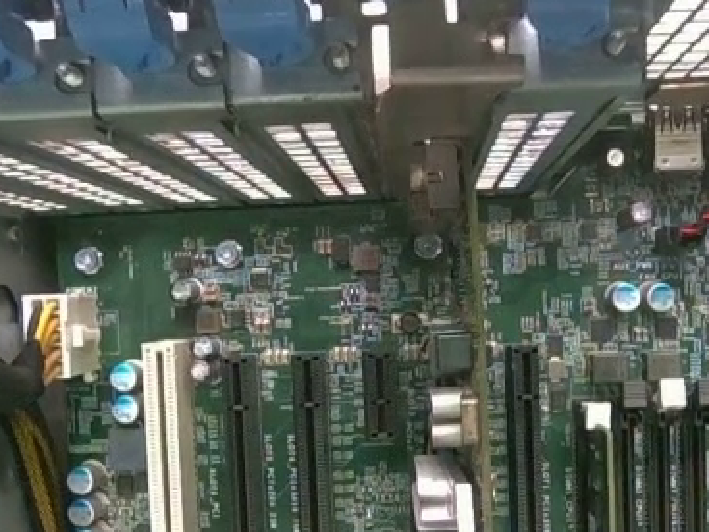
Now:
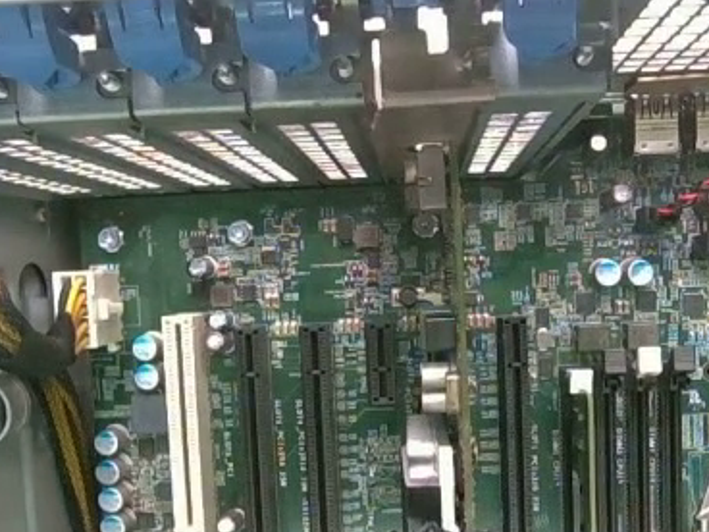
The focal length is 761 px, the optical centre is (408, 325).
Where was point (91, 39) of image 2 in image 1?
[49, 26]
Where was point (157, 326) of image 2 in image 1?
[137, 354]
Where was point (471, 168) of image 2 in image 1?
[478, 183]
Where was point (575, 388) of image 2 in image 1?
[591, 422]
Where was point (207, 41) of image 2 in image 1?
[181, 28]
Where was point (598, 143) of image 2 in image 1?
[614, 158]
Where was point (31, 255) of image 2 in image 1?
[1, 277]
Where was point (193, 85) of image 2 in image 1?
[165, 78]
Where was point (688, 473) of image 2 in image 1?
out of view
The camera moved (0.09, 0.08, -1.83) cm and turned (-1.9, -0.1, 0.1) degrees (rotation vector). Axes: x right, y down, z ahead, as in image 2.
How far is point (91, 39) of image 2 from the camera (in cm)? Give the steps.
Same point in image 1: (49, 26)
Lens distortion: small
Corrected for the turn = (49, 26) rotated by (1.9, 0.1, -0.1) degrees = (45, -3)
Parallax in x = 45 - 91 = -46 px
Pixels from centre = 45 - 408 = -363 px
Depth = (focal length × move right - pixels from centre × move ahead) / parallax = (761 × 0.09 - (-363) × (-1.83)) / (-46) = (68.49 - 664.29) / (-46) = -595.8 / (-46) = 13.0 cm
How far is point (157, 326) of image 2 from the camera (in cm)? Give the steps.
Same point in image 1: (137, 354)
Lens distortion: small
Corrected for the turn = (137, 354) rotated by (1.9, 0.1, -0.1) degrees = (139, 329)
Parallax in x = 139 - 157 = -18 px
Pixels from centre = 139 - 408 = -269 px
Depth = (focal length × move right - pixels from centre × move ahead) / parallax = (761 × 0.09 - (-269) × (-1.83)) / (-18) = (68.49 - 492.27) / (-18) = -423.78 / (-18) = 23.5 cm
